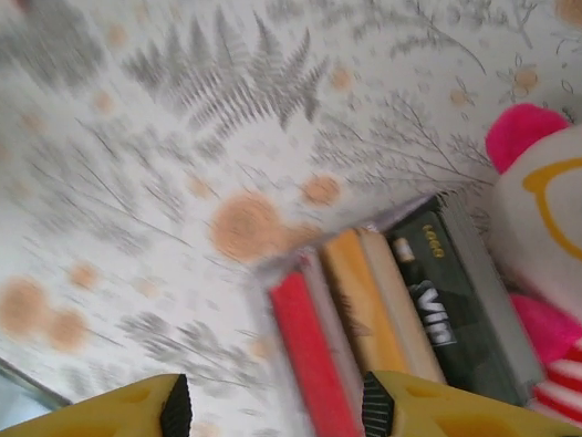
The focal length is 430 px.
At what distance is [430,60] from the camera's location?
295mm

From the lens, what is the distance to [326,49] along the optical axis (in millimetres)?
308

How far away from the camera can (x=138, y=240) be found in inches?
11.59

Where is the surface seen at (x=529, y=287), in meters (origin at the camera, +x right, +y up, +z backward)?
(0.113, -0.033, -0.207)

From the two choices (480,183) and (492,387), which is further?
(480,183)

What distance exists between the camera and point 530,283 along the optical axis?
20.5cm

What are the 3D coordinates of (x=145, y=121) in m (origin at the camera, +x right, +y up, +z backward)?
(-0.108, 0.072, -0.316)

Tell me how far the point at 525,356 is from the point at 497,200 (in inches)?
2.98

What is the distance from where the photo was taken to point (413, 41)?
30.0cm

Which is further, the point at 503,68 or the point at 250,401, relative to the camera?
the point at 503,68

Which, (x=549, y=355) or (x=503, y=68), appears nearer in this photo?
(x=549, y=355)

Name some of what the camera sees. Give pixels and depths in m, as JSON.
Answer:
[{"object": "plush toy", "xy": [568, 239], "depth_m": 0.189}]

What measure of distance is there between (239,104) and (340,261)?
149 millimetres

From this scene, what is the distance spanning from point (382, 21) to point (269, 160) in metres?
0.127

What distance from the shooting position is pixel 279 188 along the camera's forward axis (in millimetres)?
289

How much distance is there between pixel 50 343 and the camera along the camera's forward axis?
28.6 cm

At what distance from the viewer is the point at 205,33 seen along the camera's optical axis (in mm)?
326

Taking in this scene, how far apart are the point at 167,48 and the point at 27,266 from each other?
7.60 inches
